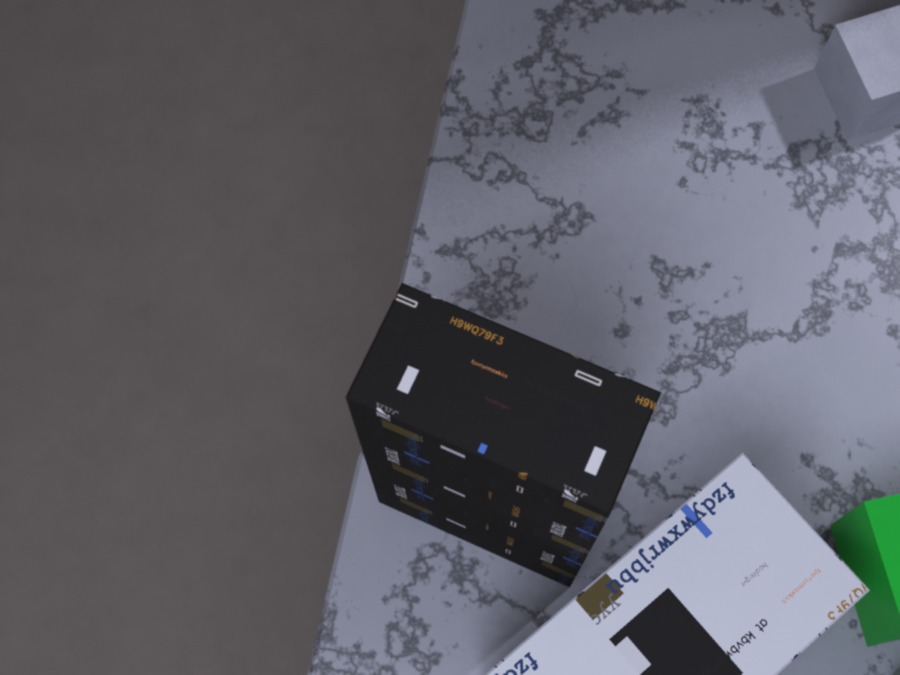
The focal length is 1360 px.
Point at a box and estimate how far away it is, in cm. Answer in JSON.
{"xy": [495, 432], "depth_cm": 40.2}
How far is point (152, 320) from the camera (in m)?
1.321
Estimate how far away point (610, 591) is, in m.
0.481
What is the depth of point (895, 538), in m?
0.504
